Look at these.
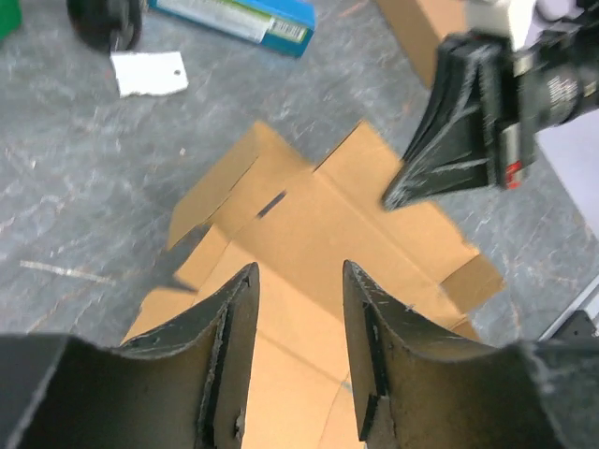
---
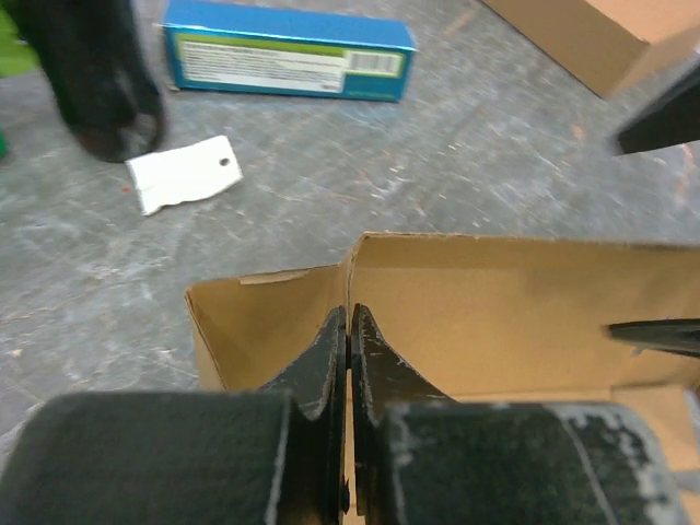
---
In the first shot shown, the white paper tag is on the left.
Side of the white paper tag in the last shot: left.
